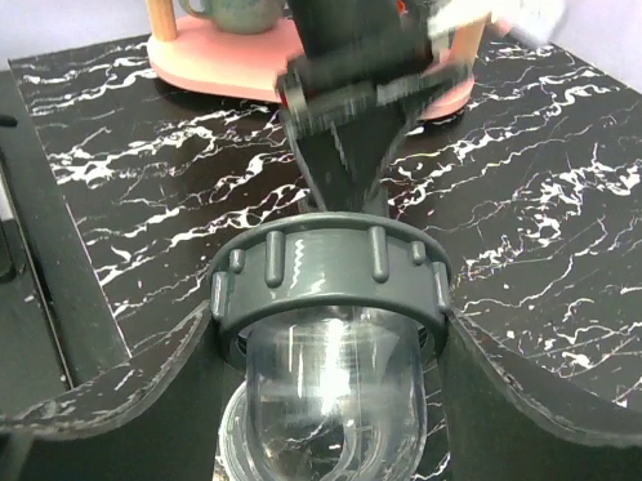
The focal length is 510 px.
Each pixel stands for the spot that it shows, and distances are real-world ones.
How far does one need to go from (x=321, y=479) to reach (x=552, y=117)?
60.6 centimetres

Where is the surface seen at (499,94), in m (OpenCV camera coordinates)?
(0.229, -0.186, 0.637)

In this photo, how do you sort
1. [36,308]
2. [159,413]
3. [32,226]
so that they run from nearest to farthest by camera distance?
[159,413], [36,308], [32,226]

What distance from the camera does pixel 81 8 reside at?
67.0 cm

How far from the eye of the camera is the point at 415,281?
0.119 m

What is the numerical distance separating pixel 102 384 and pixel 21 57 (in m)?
0.730

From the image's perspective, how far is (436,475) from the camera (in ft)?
1.032

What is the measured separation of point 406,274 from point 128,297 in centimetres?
33.1

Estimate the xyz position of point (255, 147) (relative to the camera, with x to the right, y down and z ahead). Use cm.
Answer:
(-6.8, -9.7, 53.6)

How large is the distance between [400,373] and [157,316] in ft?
1.004

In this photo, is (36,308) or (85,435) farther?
(36,308)

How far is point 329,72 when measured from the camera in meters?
0.261

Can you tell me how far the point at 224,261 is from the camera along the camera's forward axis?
128mm

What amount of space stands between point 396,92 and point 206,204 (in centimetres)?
26.2

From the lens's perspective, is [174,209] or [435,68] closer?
[435,68]

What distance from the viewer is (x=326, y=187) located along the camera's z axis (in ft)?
0.966

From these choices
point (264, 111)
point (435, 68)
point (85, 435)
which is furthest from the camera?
point (264, 111)

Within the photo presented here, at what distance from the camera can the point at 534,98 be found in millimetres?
637

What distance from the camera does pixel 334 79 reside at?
0.262 meters

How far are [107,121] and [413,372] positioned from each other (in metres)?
0.525

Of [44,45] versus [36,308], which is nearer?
[36,308]

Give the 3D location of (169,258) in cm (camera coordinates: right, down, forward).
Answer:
(-12.6, 1.5, 42.7)

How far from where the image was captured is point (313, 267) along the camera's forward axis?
113 millimetres
